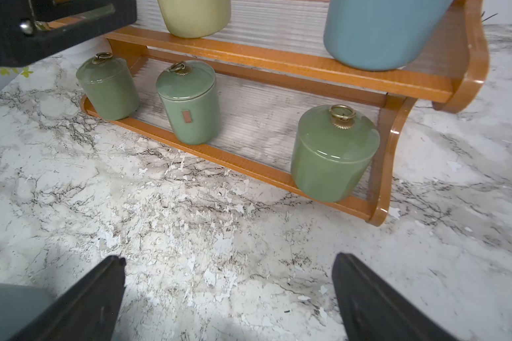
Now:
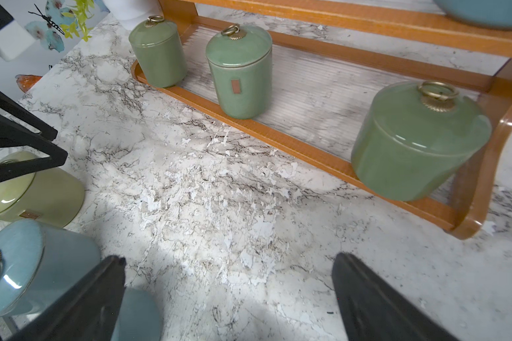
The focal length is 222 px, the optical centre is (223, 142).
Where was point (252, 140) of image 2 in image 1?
[207, 163]
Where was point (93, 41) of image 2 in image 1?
[34, 76]
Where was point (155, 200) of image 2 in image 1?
[114, 235]
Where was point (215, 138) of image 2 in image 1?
[172, 165]
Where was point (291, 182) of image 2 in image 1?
[244, 198]
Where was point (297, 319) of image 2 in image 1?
[260, 324]
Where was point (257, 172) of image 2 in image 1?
[214, 192]
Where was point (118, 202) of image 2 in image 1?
[73, 244]
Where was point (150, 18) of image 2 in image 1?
[98, 55]
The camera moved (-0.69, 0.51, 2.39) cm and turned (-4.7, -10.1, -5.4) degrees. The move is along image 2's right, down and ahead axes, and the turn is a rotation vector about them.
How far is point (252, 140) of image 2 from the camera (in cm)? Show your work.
Same point in image 1: (207, 163)
Lens distortion: small
With the camera's turn undone = (207, 163) rotated by (4.7, 10.1, 5.4) degrees = (245, 145)
Parallax in x = 245 - 252 = -7 px, too small to triangulate
Depth by eye: about 31.7 cm
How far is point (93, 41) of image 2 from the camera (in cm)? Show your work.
Same point in image 1: (34, 76)
Lens distortion: small, but non-square pixels can throw off triangulation
Depth by eye: about 58.1 cm
